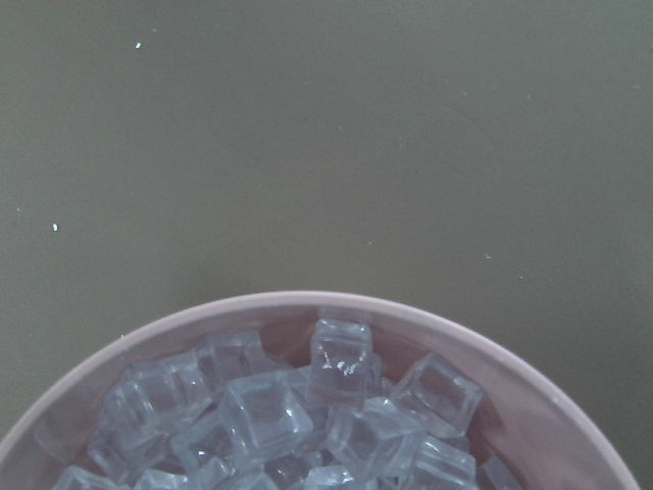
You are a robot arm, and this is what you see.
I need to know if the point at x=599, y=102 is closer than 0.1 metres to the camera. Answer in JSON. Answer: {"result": false}
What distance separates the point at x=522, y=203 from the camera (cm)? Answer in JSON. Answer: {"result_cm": 22.1}
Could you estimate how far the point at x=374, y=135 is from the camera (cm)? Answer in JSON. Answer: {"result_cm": 22.2}
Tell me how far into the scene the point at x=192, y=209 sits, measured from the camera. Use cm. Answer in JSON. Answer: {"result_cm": 22.3}
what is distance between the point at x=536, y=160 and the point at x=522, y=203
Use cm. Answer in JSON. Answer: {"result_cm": 2.1}
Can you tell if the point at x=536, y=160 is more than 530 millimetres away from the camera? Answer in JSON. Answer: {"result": false}
